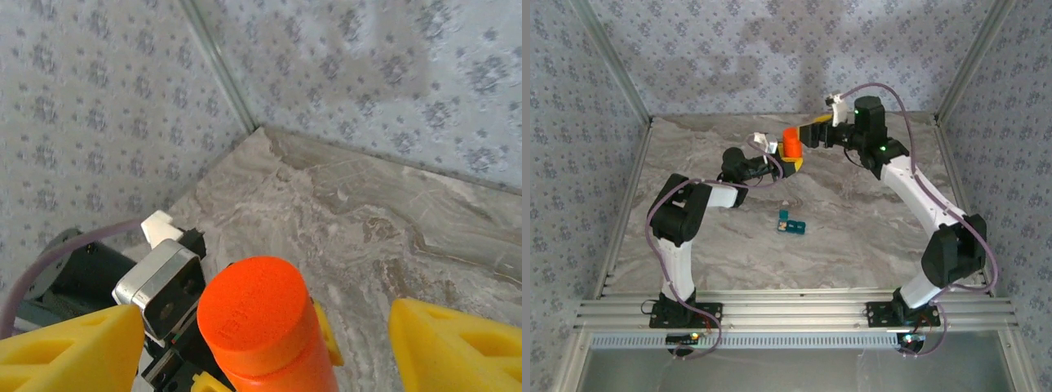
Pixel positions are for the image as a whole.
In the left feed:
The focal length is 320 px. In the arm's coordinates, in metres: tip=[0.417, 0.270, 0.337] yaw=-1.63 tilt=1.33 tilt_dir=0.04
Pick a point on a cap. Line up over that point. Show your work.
Cap: at (251, 306)
Where the gripper would land: (299, 360)
Error right in the image: about -0.016 m
Error up in the image: about 0.021 m
Image right, in the arm's axes = (cos(yaw), sin(yaw)) = (cos(-1.63), sin(-1.63)) = (-0.059, -0.998)
Image up, in the arm's axes = (-sin(yaw), cos(yaw)) = (0.998, -0.059)
Move = error right * image right + error up * image up = -0.016 * (-0.059, -0.998) + 0.021 * (0.998, -0.059) = (0.022, 0.015) m
Goal = tip + move = (0.417, 0.270) + (0.022, 0.015) = (0.439, 0.285) m
Length of the move = sqrt(0.022^2 + 0.015^2) = 0.027 m
Lined up before moving (within 0.02 m)? 0.027 >= 0.02, so no
